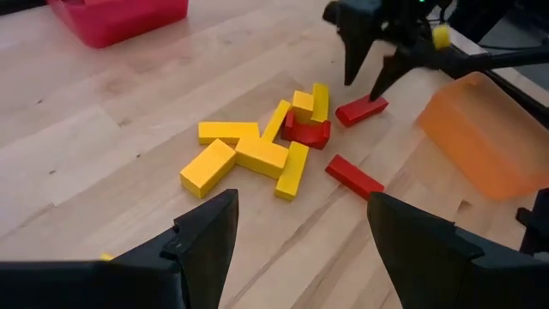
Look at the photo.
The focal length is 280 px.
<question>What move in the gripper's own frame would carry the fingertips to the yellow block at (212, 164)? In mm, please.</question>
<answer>Left: 82 millimetres, down: 57 millimetres, forward: 189 millimetres</answer>
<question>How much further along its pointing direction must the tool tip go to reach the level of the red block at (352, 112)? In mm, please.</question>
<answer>About 316 millimetres</answer>
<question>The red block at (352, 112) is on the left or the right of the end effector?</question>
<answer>Right</answer>
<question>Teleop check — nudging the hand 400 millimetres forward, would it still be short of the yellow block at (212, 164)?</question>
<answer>No</answer>
